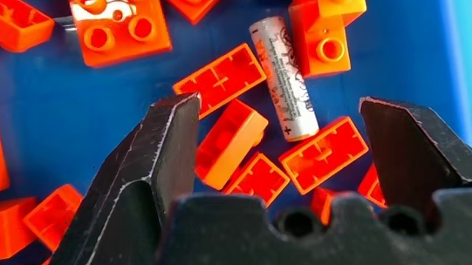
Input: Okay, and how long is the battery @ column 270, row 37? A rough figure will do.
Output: 51 millimetres
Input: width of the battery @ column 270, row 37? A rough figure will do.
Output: 14 millimetres
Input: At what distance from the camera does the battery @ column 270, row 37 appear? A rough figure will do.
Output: 140 millimetres
